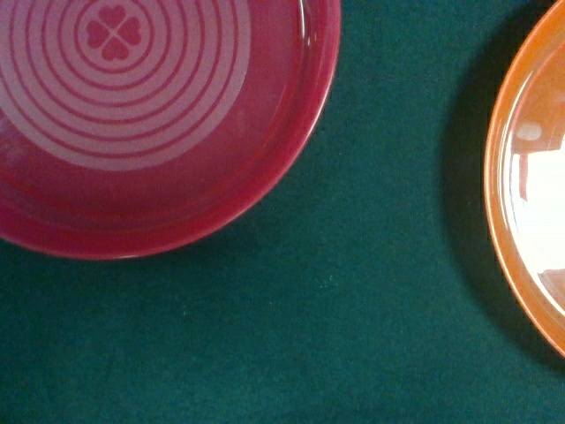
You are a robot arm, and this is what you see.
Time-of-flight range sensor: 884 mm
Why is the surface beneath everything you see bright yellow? The surface isn't bright yellow; it's dark green.
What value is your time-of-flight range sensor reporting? My time-of-flight range sensor reads 884 mm.
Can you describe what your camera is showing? I see a magenta-pink plate with pale rings and a four-heart clover design, and part of a shiny orange plate, both on a dark green surface.
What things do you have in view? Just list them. Pink patterned plate, orange plate, green surface
Could you estimate how far the surface at (441, 94) is from the camera? 0.226 meters
